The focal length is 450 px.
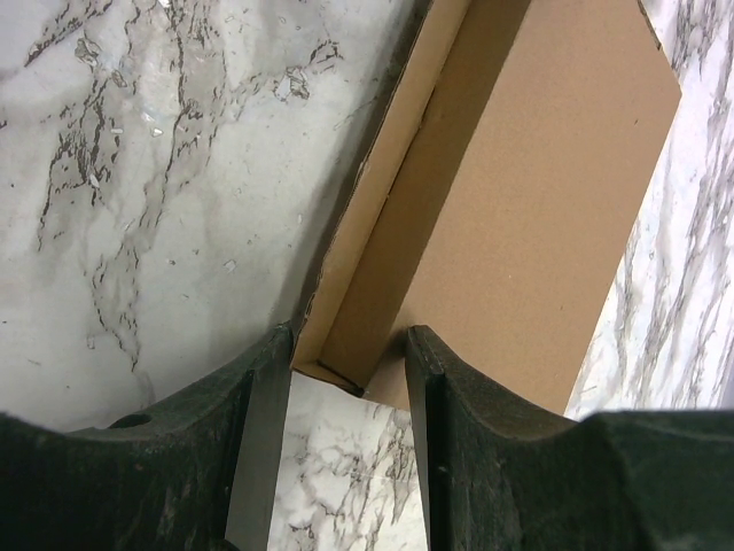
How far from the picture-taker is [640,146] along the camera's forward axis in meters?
0.218

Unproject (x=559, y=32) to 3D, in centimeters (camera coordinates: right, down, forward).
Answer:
(7.1, -9.1, 16.6)

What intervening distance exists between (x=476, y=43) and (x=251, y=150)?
0.090m

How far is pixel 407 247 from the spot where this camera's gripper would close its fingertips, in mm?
35

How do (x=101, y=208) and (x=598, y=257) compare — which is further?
(x=598, y=257)

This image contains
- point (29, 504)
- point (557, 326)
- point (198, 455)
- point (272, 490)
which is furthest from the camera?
point (557, 326)

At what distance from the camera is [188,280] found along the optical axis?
0.137 metres

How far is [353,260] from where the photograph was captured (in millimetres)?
160

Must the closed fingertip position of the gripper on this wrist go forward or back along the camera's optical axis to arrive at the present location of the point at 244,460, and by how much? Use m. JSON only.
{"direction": "back", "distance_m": 0.064}

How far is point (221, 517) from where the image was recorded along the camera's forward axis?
0.249ft

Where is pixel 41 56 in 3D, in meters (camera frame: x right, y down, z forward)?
(-0.078, -0.052, 0.106)

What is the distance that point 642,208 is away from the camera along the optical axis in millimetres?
307

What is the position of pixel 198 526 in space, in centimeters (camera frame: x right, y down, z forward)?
(-2.6, 3.8, 6.8)

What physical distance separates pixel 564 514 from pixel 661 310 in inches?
15.32

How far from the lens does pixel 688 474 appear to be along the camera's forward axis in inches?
1.23

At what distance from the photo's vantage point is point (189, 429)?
68 mm

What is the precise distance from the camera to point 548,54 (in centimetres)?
16.5

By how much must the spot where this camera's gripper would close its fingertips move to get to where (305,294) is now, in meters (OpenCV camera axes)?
(-0.016, -0.012, 0.013)

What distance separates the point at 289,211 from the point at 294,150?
0.066 feet

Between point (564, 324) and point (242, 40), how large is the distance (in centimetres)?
17.4

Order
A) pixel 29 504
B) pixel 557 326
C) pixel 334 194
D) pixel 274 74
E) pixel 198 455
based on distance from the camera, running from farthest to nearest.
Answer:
pixel 557 326
pixel 334 194
pixel 274 74
pixel 198 455
pixel 29 504

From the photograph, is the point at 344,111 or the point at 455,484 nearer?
the point at 455,484

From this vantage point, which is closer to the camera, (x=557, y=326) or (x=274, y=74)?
(x=274, y=74)

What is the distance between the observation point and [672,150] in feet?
1.043

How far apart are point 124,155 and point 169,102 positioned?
0.75 inches

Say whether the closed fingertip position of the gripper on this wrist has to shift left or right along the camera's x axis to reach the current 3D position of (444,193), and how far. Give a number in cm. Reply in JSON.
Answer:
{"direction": "right", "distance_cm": 3.2}

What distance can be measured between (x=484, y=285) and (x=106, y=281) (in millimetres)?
124
